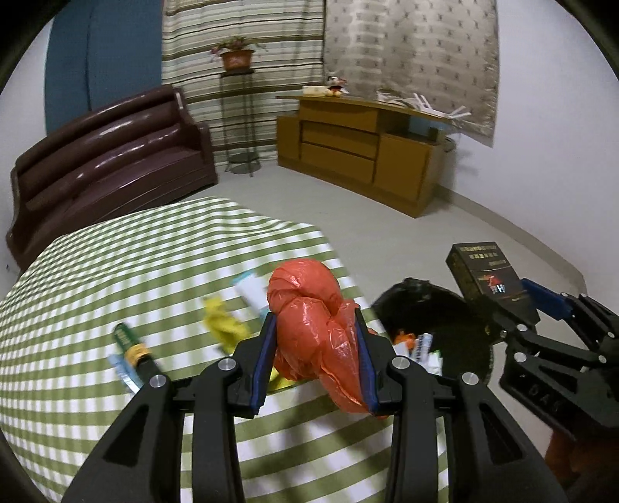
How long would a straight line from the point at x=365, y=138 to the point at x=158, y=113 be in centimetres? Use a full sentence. The distance separating the point at x=365, y=138 and the point at x=158, y=113 is roughly 180.6 centimetres.
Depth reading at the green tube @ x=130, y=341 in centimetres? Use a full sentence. The depth of the green tube @ x=130, y=341 is 14.8 centimetres.
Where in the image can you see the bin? x=437, y=310
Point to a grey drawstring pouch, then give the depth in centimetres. I can't spot any grey drawstring pouch.
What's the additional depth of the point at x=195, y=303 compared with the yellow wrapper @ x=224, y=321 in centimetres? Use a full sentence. The range offset of the point at x=195, y=303 beyond the yellow wrapper @ x=224, y=321 is 4.2 centimetres.
